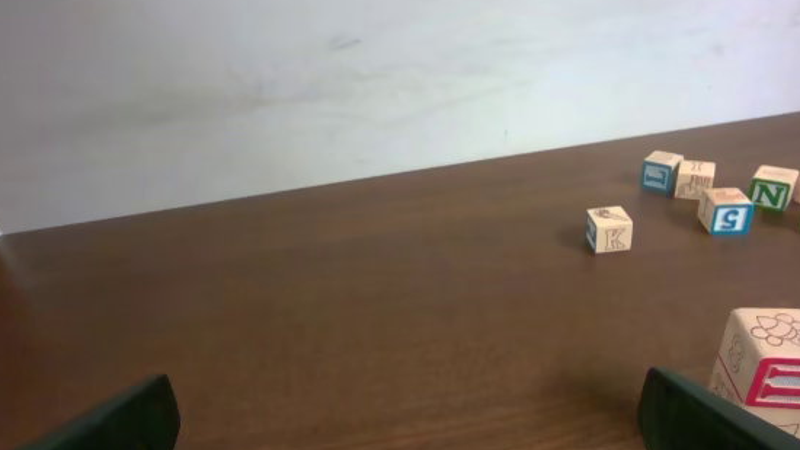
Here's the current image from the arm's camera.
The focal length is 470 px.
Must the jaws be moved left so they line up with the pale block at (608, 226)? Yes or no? no
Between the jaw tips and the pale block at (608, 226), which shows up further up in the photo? the pale block at (608, 226)
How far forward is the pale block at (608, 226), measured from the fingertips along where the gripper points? roughly 28.9 cm
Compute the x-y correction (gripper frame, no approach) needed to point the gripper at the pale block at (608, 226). right by 16.7 cm; down by 10.1 cm
